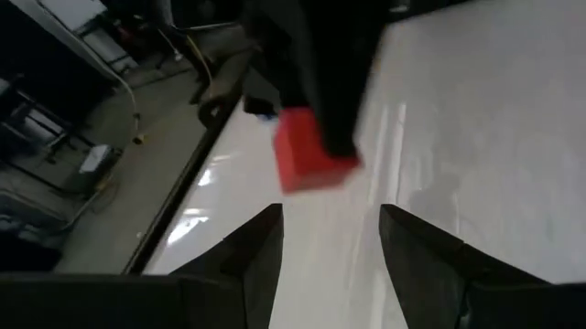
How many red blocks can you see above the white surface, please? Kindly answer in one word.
One
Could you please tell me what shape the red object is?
The red object looks like a small cube or block.
In this photo, does the spot at (341, 240) lie less than 400 mm from the point the shot was taken from?
yes
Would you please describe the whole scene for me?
A blurry red block is next to a dark object above a shiny white surface, with two black gripper fingers at the bottom of the view. Beyond the edge of the surface, there is a grey floor with cables and dark equipment. The view is tilted.
